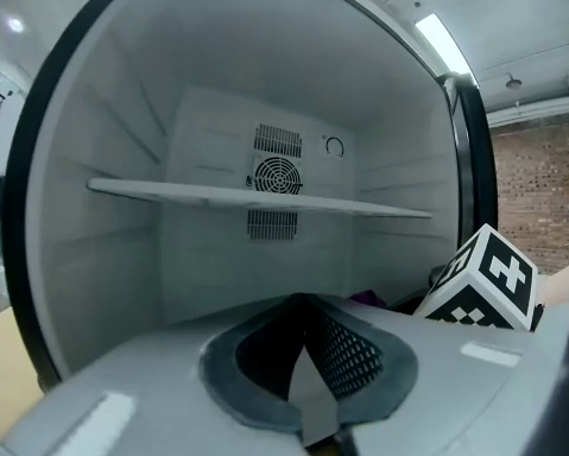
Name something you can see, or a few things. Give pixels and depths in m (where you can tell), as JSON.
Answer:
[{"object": "shelf", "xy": [258, 196], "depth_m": 0.129}, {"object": "round fan grille", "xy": [277, 177], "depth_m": 0.289}, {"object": "marker cube", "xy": [485, 282]}]

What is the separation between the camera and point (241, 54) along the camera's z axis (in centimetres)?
16.3

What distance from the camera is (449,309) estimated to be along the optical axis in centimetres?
9.3

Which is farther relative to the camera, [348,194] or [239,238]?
[348,194]

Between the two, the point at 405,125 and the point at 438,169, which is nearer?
the point at 438,169

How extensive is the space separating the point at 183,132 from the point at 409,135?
36.1 centimetres

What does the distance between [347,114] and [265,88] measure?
159 mm

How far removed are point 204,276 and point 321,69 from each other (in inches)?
13.48

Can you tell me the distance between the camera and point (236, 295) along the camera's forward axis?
0.944ft

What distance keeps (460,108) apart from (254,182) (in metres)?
0.34

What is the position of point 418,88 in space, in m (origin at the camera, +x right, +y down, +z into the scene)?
(0.195, -0.203, 0.173)

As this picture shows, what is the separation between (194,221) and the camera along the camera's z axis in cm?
25.4

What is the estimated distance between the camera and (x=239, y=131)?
0.27 m

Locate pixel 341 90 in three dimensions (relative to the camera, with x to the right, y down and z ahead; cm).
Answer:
(8.6, -21.3, 22.2)

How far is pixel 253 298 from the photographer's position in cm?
29.9

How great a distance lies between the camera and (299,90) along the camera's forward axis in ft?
0.77

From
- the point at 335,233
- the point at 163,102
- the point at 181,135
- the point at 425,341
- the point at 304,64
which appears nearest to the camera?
the point at 425,341

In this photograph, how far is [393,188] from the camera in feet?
0.88
